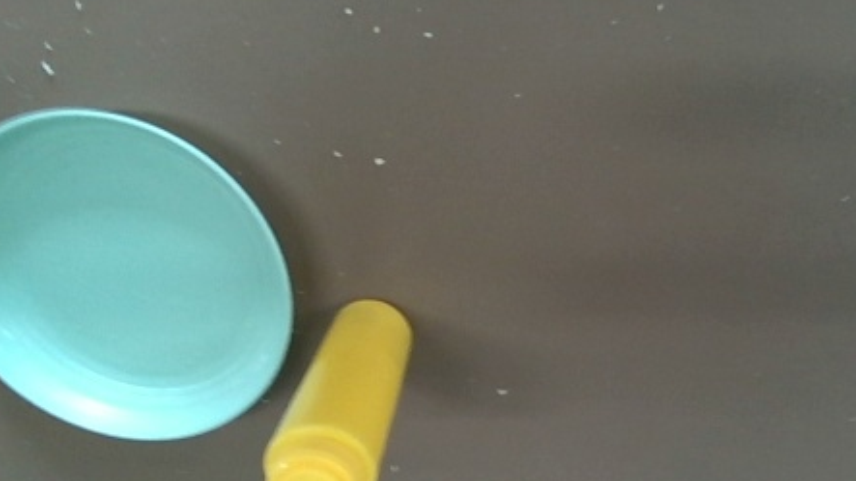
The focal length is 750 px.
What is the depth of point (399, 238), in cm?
42.2
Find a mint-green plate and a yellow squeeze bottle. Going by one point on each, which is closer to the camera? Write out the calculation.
Mint-green plate: pixel (113, 273), depth ≈ 43.2 cm
Yellow squeeze bottle: pixel (327, 445), depth ≈ 31.1 cm
Comparison: 31.1 < 43.2
Closer to the camera: yellow squeeze bottle
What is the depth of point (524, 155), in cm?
40.0
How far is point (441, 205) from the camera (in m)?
0.413
